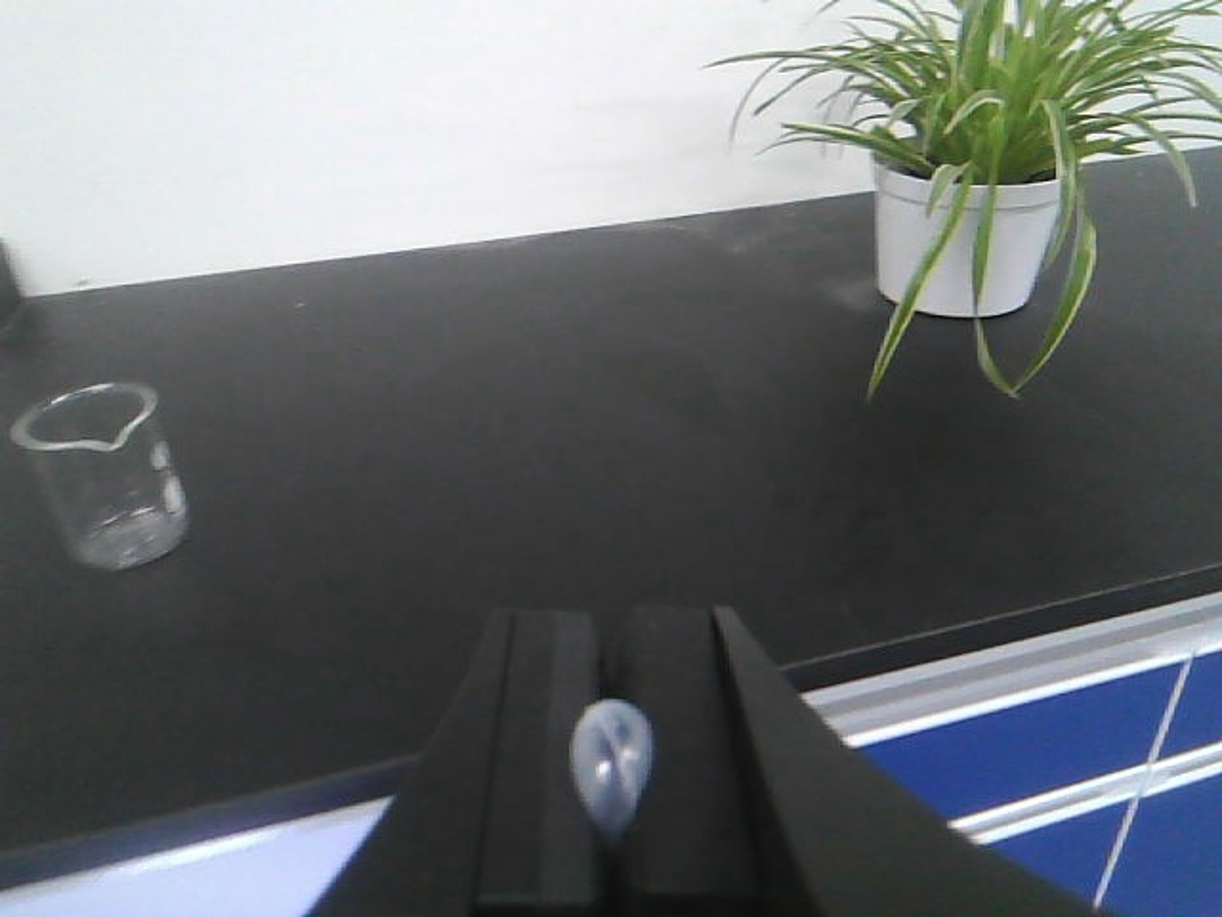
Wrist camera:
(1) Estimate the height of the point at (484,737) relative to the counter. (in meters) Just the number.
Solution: 0.288
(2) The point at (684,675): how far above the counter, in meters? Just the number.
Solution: 0.283
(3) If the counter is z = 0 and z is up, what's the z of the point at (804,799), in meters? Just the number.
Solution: 0.292
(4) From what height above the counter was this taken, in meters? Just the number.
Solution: 0.358
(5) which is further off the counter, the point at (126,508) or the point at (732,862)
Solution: point at (732,862)
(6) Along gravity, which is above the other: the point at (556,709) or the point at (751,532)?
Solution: point at (556,709)
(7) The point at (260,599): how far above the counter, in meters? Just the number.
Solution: 0.000
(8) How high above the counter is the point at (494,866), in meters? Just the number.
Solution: 0.293
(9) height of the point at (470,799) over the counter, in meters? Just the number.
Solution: 0.291
